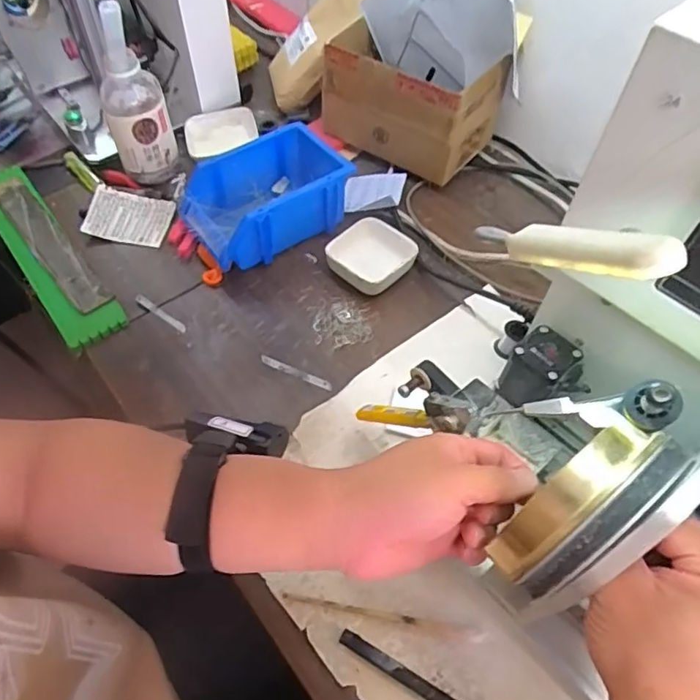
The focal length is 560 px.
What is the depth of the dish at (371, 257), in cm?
64.5
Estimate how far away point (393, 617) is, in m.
0.438
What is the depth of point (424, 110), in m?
0.669
